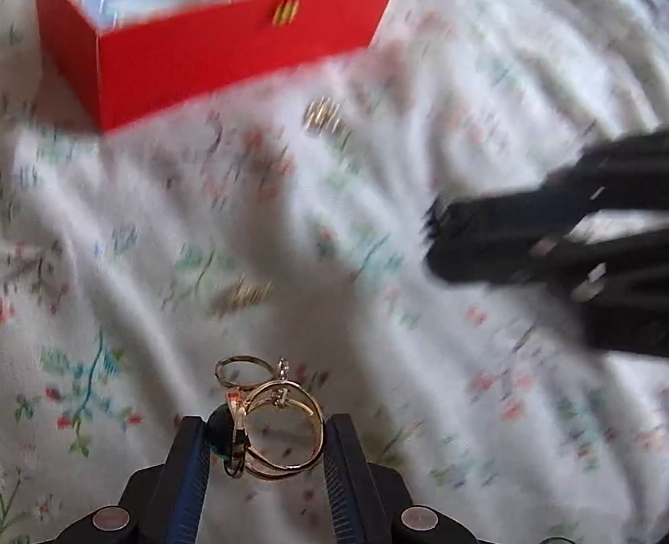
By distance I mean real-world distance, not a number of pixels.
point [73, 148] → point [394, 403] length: 16.8 cm.
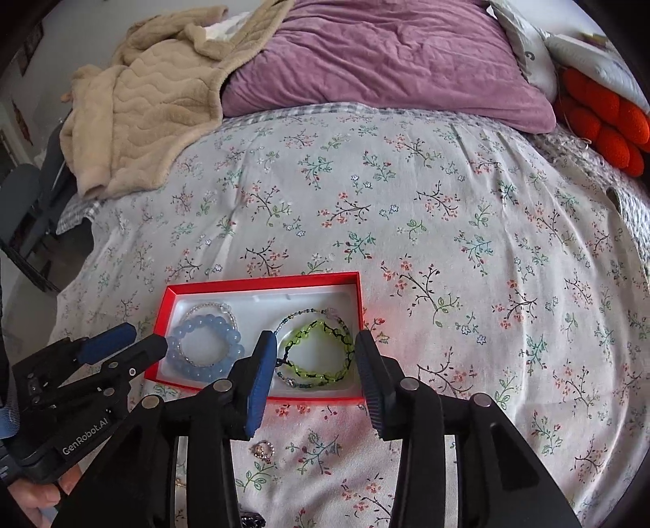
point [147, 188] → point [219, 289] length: 35.9 cm.
